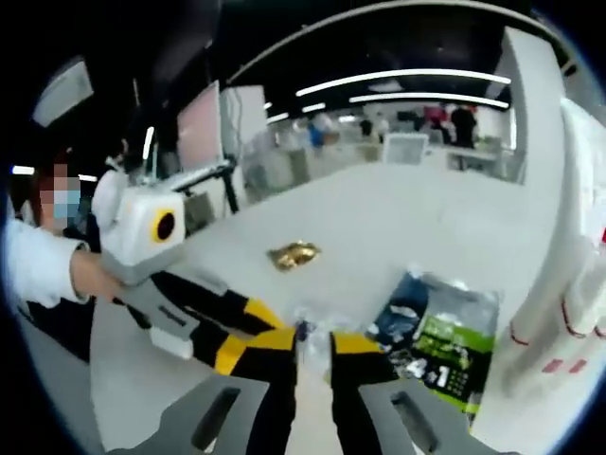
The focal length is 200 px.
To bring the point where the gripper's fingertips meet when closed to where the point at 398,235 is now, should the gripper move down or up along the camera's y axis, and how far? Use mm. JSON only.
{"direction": "up", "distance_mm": 58}

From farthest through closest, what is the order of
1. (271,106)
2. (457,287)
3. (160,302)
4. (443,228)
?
(271,106) > (443,228) > (457,287) > (160,302)

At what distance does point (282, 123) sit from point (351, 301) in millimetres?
5108

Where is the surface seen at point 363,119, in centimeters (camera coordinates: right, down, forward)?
(120.6, -291.7, 430.8)

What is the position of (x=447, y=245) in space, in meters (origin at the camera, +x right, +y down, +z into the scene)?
(0.192, 0.012, 0.246)

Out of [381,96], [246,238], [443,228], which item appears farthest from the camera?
[381,96]

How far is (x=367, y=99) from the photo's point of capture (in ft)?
13.12

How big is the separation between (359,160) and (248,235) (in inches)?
91.88

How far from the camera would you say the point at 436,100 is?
3473mm

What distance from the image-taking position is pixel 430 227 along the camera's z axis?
30.0 centimetres

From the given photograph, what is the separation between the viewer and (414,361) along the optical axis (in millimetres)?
118

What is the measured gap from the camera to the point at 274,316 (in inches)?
6.55

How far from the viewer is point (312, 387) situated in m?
0.12

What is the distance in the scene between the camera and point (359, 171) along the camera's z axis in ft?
2.54

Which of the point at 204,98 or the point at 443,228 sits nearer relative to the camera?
the point at 443,228

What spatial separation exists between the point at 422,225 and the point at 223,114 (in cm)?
450.4

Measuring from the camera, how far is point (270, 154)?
10.997 feet

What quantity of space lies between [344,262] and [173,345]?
21.0 cm

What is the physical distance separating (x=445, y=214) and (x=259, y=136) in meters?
3.99

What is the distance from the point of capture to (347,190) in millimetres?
545

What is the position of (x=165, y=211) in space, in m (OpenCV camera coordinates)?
(-0.112, -0.019, 0.119)

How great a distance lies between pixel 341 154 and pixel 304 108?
2965 mm

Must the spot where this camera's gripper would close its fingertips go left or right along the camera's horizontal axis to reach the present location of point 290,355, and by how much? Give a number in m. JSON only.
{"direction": "left", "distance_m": 0.021}

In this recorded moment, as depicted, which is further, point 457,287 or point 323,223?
point 323,223

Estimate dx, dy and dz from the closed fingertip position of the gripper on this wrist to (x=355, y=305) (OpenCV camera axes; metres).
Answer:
(0.029, 0.012, 0.059)

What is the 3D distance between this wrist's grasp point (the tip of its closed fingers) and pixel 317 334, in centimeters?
4.7

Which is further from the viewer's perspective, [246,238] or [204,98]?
[204,98]
